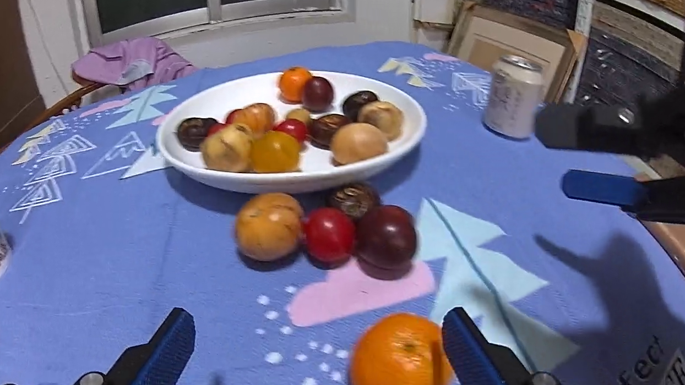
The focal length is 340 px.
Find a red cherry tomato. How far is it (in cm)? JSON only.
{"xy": [330, 233], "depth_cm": 19.9}
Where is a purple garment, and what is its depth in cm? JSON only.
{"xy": [134, 64], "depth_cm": 87.1}
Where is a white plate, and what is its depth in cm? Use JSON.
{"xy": [217, 102], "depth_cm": 37.0}
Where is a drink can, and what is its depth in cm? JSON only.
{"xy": [516, 84], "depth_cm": 29.9}
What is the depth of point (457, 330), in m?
0.098
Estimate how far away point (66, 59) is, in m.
0.968
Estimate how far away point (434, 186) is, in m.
0.274
